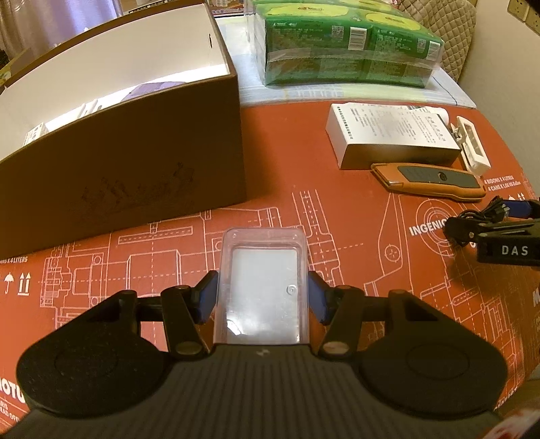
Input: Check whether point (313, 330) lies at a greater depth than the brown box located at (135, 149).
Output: Yes.
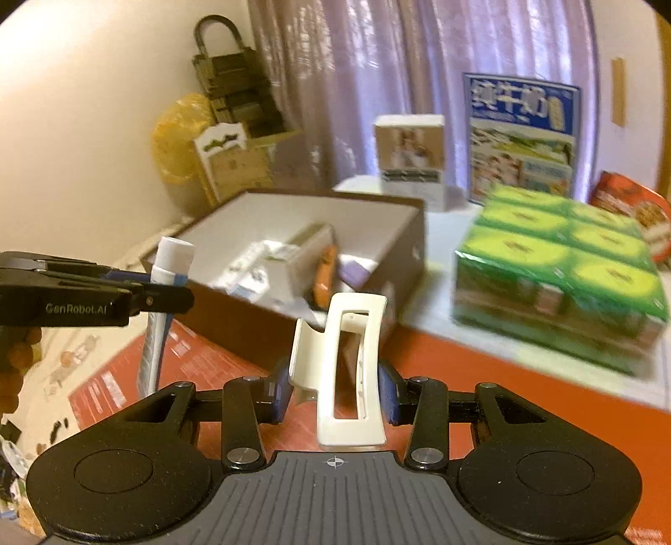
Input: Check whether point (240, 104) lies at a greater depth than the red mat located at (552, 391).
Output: Yes.
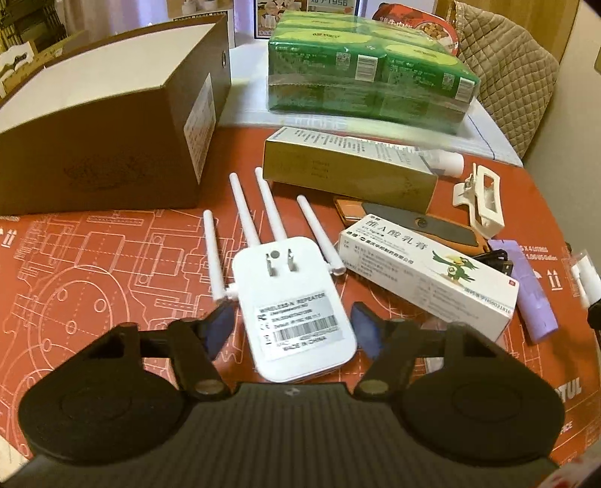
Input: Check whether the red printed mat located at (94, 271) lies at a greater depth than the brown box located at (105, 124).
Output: Yes.
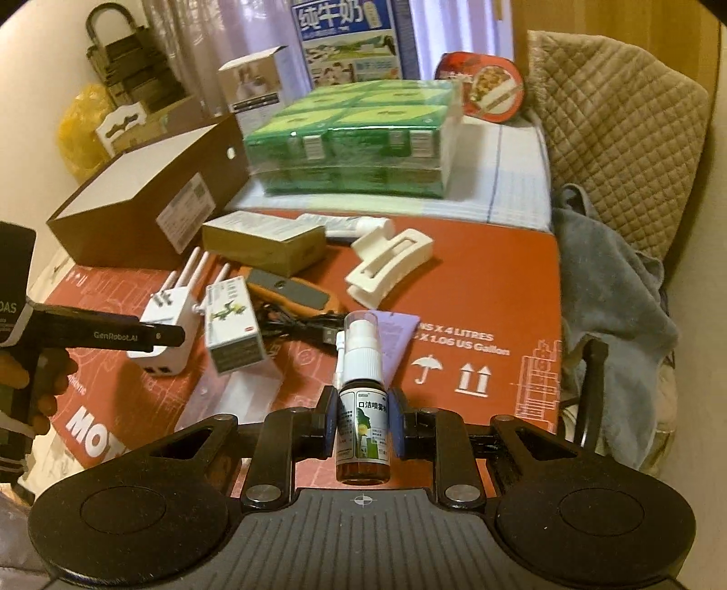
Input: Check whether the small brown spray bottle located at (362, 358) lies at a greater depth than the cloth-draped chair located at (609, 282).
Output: No.
